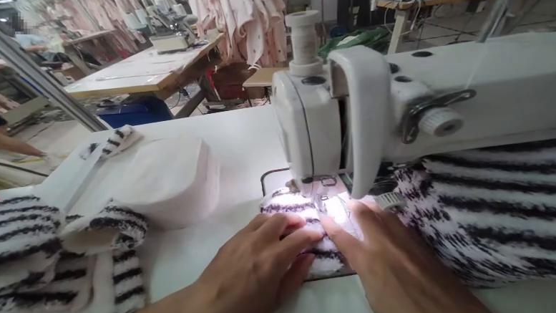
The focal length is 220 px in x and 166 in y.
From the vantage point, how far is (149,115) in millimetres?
1196

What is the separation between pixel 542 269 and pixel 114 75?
1466mm

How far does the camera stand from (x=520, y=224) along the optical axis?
139mm

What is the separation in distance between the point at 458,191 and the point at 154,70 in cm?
123.8

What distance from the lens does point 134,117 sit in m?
1.167

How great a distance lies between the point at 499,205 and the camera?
149 mm

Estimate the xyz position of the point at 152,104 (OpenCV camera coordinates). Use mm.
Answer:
(-684, -383, 1184)

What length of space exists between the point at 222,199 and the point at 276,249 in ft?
0.490

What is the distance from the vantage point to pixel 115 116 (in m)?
1.173

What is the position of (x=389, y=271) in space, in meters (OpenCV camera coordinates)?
(0.078, 0.107, 0.167)

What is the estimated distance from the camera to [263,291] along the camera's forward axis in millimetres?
174

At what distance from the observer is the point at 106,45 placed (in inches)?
150.34

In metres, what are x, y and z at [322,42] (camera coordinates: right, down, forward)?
(0.568, -1.950, 2.764)

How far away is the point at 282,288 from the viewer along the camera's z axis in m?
0.189

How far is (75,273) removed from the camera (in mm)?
219
